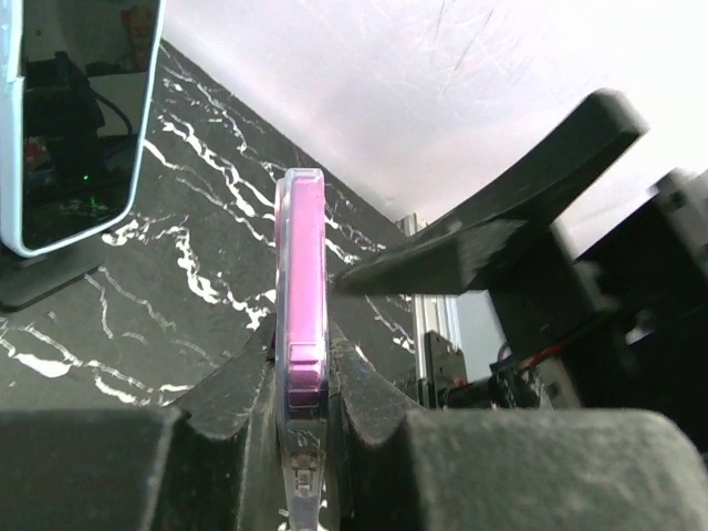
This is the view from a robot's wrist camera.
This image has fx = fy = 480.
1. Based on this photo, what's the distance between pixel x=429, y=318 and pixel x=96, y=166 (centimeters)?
45.1 centimeters
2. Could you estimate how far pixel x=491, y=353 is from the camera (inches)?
27.0 inches
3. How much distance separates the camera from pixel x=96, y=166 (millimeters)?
226 millimeters
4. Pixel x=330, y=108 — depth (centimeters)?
54.9 centimeters
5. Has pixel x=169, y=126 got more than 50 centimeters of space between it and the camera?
no
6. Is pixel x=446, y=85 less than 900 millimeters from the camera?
yes
